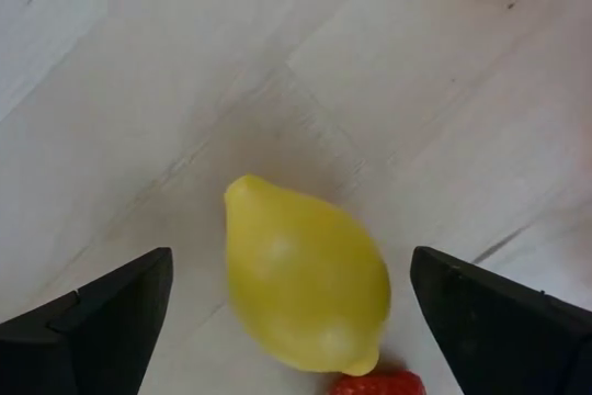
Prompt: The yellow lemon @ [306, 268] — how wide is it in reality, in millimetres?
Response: That'd be about 41 mm.

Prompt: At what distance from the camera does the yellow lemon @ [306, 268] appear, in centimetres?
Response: It's about 8.3 cm away.

